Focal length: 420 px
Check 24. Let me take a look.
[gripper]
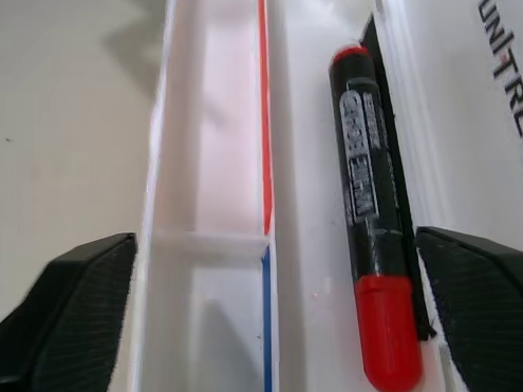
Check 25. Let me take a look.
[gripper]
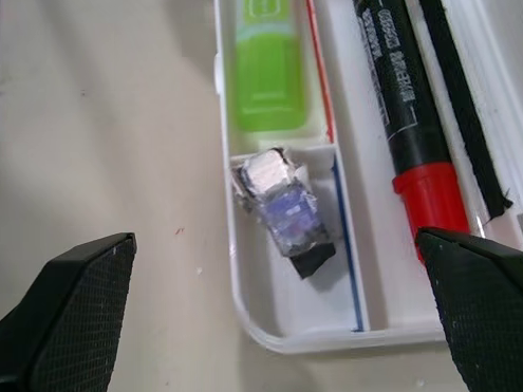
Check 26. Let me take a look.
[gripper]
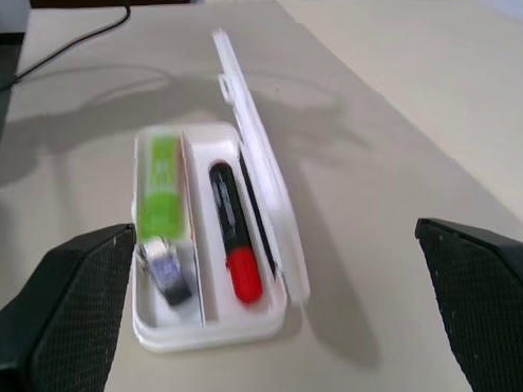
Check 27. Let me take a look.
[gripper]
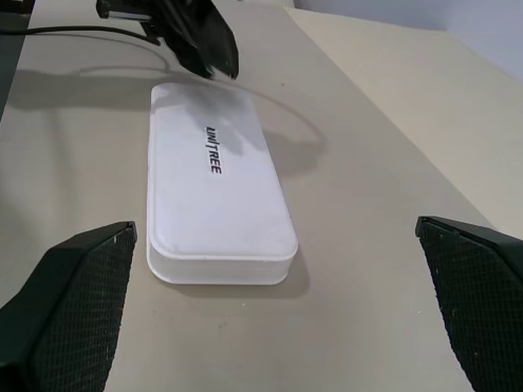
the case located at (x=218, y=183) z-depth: 28.1 centimeters
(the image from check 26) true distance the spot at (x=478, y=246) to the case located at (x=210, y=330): 17.3 centimeters
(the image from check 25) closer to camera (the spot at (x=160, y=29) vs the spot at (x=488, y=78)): The spot at (x=488, y=78)
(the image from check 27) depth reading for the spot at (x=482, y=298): 7.8 centimeters
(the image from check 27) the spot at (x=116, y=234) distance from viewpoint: 8.9 centimeters
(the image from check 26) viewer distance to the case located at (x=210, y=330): 22.4 centimeters
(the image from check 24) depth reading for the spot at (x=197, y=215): 14.8 centimeters
